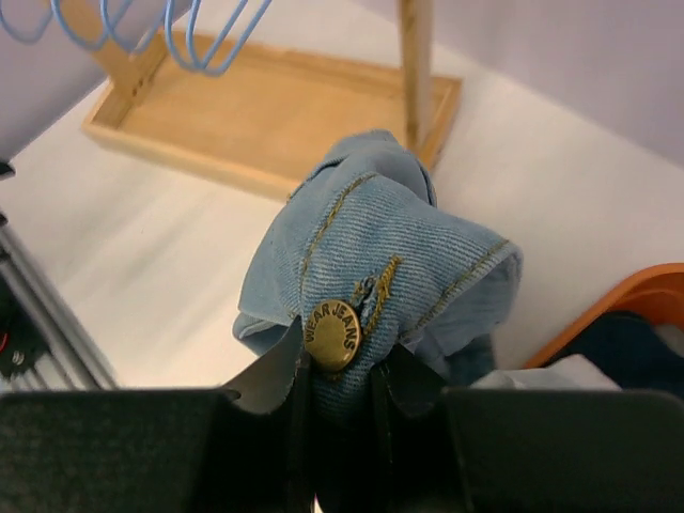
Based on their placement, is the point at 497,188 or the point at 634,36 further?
the point at 497,188

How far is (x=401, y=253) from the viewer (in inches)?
4.24

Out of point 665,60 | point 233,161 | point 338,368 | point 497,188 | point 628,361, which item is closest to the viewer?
point 338,368

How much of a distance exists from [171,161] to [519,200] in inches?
20.79

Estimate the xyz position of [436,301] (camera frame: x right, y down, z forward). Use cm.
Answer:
(2.3, 1.0, 10.5)

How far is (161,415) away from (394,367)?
6.4cm

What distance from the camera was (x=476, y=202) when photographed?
1.865 ft

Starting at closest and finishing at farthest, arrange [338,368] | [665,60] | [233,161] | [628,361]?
1. [338,368]
2. [628,361]
3. [665,60]
4. [233,161]

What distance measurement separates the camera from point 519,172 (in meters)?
0.574

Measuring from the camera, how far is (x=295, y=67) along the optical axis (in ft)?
2.240

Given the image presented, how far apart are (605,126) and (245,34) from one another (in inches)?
22.53

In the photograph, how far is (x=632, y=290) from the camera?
342mm

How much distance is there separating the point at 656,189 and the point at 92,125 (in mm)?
837

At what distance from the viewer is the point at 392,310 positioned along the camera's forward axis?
0.333 ft

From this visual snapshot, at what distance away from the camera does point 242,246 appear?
604 mm

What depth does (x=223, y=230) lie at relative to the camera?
2.032 feet

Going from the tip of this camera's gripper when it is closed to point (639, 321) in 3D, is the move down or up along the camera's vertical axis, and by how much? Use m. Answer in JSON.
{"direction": "down", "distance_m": 0.031}

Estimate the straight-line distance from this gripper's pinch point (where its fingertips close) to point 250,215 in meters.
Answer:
0.500

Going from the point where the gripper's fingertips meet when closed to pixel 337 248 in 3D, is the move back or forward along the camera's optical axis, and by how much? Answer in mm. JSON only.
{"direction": "back", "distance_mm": 39}

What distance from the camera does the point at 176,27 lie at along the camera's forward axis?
2.637 feet

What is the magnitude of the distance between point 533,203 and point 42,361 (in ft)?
2.365

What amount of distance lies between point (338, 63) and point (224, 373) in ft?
1.576

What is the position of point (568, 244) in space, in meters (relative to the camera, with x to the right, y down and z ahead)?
(0.281, -0.021, 0.527)

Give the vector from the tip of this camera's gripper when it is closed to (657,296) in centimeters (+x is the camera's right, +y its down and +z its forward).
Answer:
(27.2, 1.1, 20.9)

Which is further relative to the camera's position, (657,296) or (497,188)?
(497,188)

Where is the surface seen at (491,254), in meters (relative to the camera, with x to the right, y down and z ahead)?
(0.037, -0.002, 0.106)

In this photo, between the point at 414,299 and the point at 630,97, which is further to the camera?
the point at 630,97
